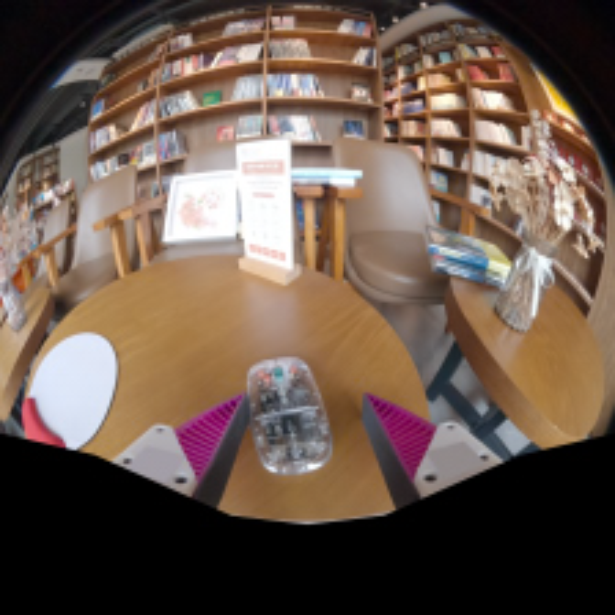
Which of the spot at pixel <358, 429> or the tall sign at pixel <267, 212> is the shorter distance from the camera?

the spot at pixel <358, 429>

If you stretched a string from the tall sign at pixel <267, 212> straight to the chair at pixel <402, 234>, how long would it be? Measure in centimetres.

74.8 centimetres

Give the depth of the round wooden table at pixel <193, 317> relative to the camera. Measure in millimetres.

303 millimetres

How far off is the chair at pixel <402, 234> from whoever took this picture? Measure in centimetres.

91.4 centimetres

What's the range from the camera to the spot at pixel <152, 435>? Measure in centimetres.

8.3 centimetres

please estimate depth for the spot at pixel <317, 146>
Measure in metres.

1.705 metres

